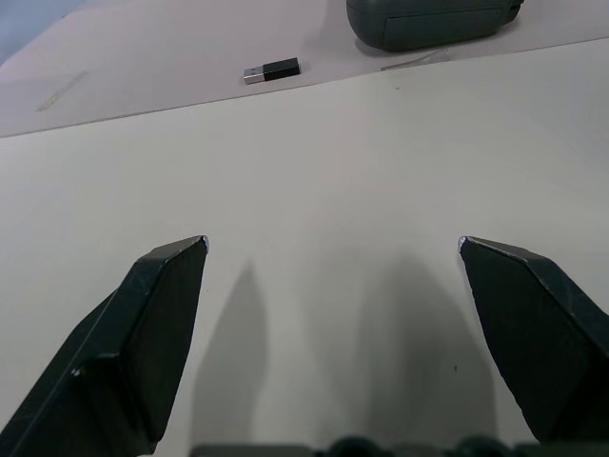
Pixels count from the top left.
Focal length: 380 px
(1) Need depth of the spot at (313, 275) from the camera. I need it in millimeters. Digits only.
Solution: 126
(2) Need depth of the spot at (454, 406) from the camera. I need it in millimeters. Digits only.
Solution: 93
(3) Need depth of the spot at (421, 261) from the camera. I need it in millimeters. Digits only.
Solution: 122
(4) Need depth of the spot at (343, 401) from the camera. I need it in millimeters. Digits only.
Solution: 98
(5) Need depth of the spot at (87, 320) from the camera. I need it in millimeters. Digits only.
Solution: 63
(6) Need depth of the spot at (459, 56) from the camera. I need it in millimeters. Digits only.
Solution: 215
